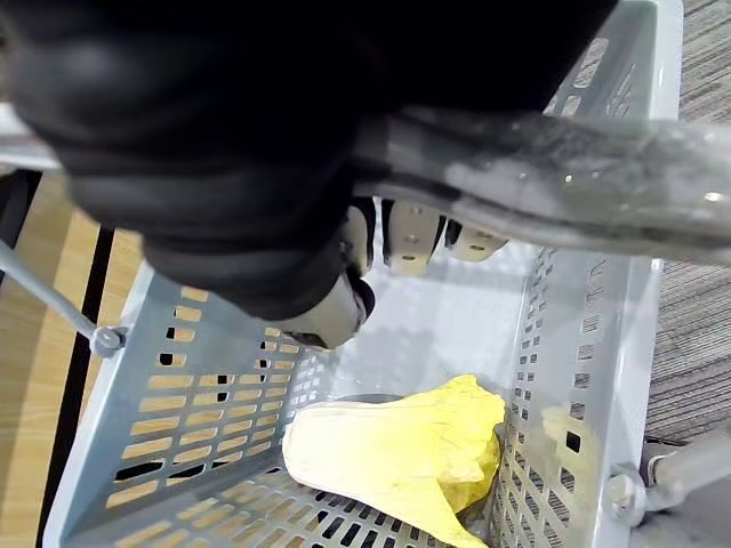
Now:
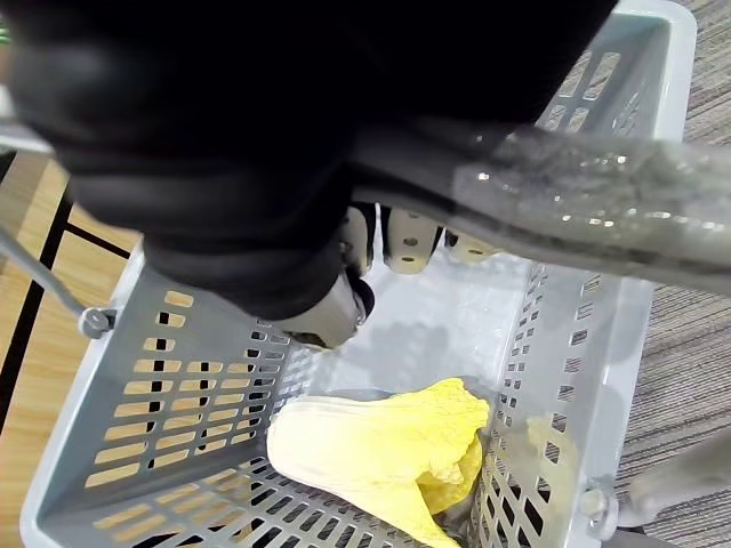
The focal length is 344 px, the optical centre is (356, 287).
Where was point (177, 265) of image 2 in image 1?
on the gripper
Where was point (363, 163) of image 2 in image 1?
on the gripper
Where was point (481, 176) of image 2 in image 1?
moved
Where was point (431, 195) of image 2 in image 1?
on the gripper
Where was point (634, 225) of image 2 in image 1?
moved
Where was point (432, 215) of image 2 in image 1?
on the gripper
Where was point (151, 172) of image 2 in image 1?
on the gripper
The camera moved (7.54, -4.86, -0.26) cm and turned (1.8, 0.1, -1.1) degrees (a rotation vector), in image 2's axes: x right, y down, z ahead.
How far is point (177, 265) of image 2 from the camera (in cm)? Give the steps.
Match in image 1: it moves with the camera, so can't triangulate
Depth ≈ 6.0 cm
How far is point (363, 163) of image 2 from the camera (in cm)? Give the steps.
Match in image 1: it moves with the camera, so can't triangulate
Depth ≈ 5.5 cm
